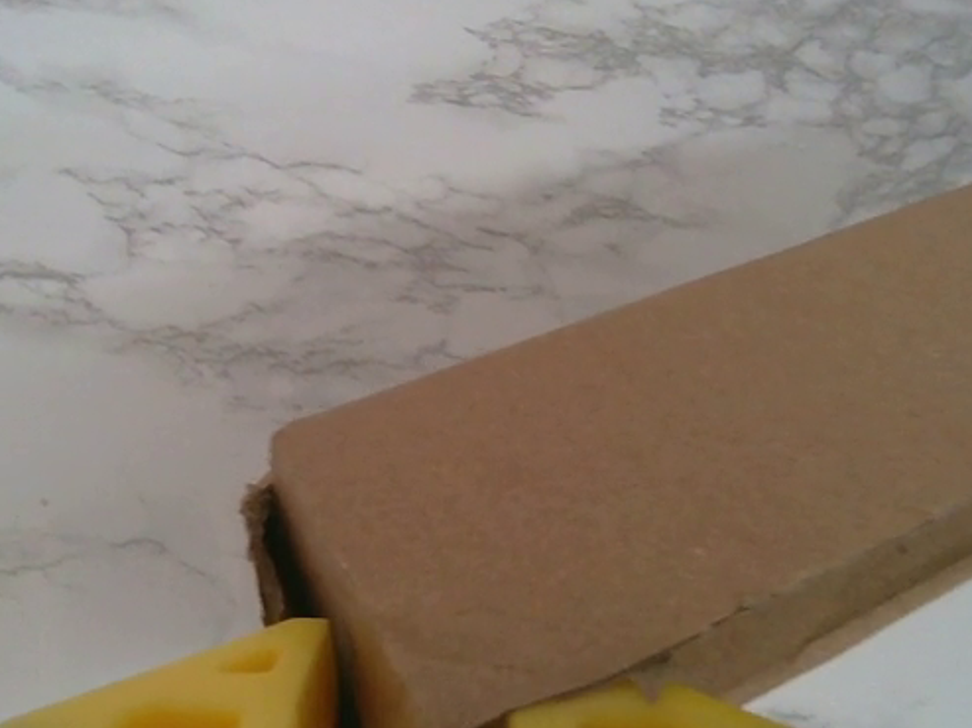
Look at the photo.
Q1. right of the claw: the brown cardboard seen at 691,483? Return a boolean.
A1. true

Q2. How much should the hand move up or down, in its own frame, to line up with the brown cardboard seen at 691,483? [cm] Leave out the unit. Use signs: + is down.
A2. -2.0

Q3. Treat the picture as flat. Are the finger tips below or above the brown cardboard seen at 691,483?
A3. below

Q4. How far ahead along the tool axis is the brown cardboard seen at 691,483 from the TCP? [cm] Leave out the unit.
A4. 1.1

